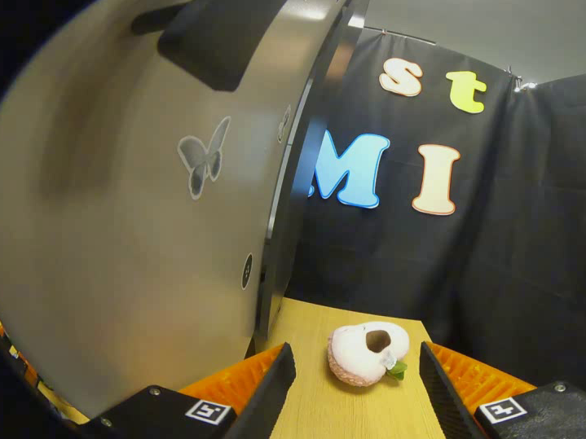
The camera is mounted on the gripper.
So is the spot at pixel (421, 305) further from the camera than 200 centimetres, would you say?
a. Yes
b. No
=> b.
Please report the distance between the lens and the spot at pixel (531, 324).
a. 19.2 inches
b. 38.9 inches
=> a.
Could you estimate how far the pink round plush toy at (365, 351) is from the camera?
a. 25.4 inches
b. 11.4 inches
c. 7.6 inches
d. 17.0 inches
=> d.
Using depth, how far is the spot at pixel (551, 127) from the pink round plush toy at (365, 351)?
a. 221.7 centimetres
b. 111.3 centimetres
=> b.
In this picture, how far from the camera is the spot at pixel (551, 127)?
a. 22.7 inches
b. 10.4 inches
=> a.
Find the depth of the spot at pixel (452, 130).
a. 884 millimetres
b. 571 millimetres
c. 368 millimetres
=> a.
